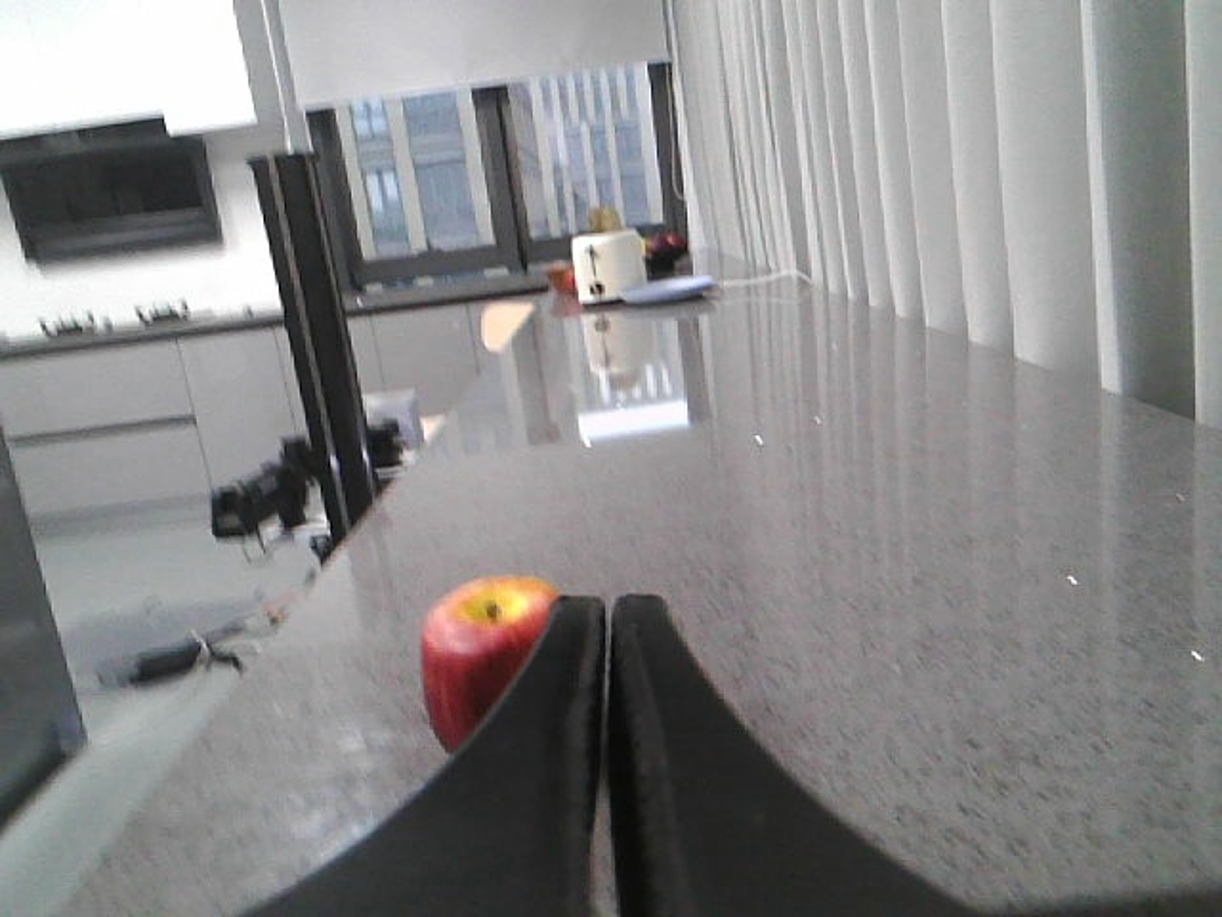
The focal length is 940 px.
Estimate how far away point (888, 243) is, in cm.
146.7
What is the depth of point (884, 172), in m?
1.420
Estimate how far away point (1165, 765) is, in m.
0.329
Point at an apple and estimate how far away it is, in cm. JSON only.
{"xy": [482, 656], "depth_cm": 35.3}
